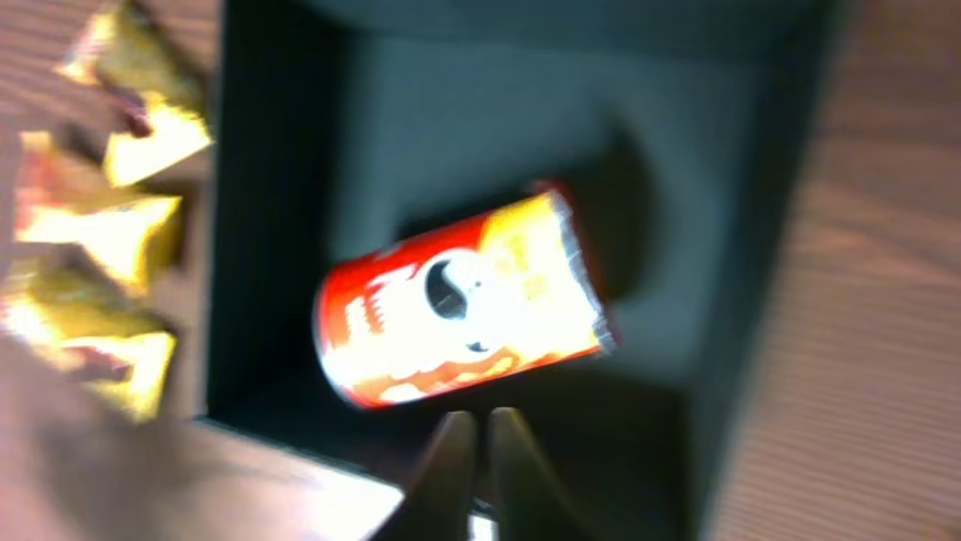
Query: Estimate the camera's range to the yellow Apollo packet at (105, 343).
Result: roughly 276mm
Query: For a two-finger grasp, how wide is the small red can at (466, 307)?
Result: roughly 57mm
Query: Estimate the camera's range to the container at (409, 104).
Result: roughly 237mm
